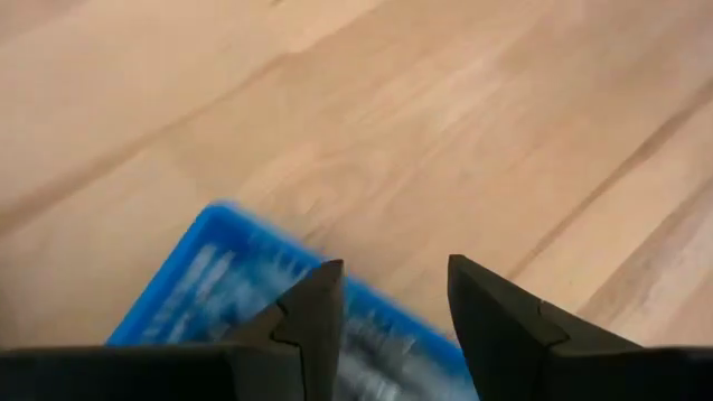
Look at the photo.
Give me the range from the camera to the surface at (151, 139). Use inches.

It's roughly 7.7 in from the lens.

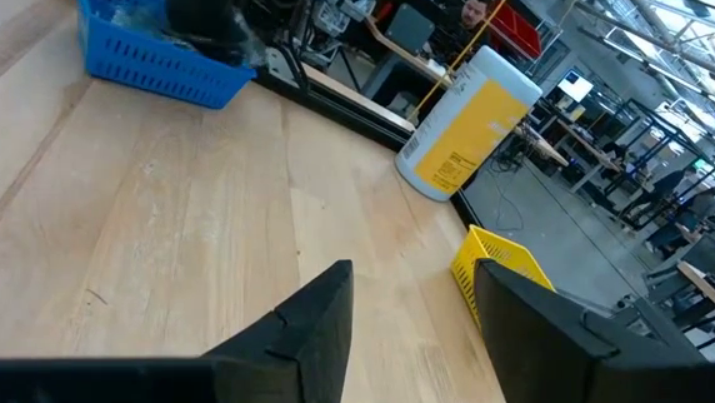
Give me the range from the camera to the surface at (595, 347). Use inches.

It's roughly 2.3 in from the lens.

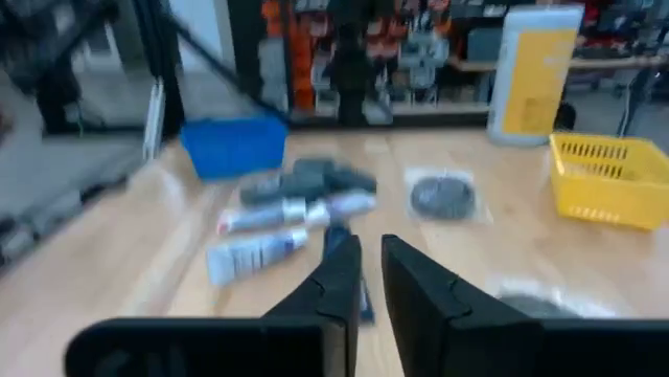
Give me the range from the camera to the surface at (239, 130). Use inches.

It's roughly 23.2 in from the lens.

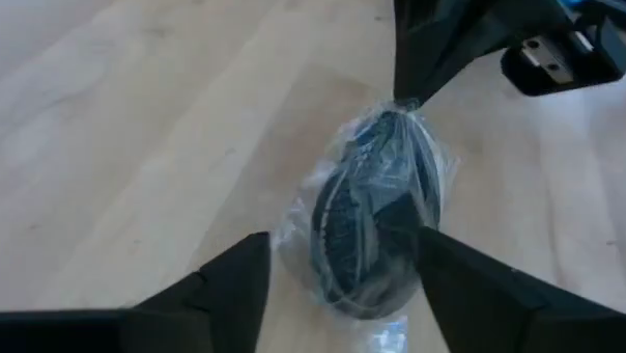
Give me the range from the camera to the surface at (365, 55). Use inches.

It's roughly 10.2 in from the lens.

